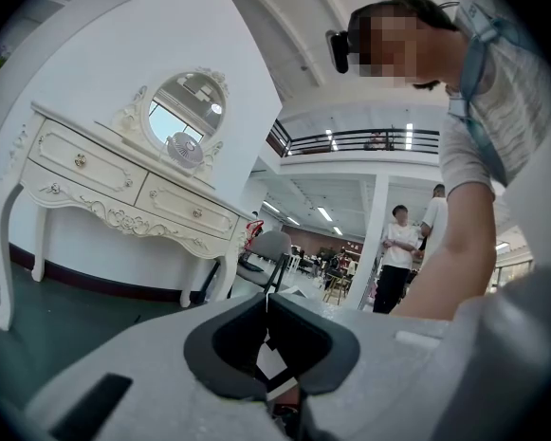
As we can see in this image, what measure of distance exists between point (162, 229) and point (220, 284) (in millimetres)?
375

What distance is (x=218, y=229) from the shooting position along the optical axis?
550 millimetres

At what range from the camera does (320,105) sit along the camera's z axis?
3712 millimetres

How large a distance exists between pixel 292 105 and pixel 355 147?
10.210 ft

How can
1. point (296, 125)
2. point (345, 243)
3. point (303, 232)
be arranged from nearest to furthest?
1. point (296, 125)
2. point (345, 243)
3. point (303, 232)

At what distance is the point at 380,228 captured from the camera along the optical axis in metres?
1.95

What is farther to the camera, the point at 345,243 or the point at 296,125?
the point at 345,243

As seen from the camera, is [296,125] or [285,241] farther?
[296,125]

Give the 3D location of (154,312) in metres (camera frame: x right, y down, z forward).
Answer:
(-0.736, 0.565, 0.614)

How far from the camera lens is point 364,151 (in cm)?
238.5

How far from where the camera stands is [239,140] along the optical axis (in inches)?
39.78

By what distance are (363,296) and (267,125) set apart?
96.43 inches

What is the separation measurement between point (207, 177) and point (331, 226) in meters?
5.22

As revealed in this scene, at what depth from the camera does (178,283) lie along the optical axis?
2.755 ft

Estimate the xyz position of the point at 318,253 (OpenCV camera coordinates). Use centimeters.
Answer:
(166.6, 128.5, 541.4)

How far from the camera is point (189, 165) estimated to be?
1.509 ft

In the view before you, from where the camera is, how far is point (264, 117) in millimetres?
1160

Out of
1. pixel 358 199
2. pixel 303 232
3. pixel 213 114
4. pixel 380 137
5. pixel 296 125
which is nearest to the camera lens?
pixel 213 114

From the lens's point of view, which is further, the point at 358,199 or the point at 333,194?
the point at 333,194

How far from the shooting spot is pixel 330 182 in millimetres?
3552

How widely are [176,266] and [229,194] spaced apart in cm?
62.9

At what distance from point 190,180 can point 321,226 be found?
550.5 centimetres

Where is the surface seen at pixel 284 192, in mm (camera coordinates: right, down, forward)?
(294, -972, 4845)
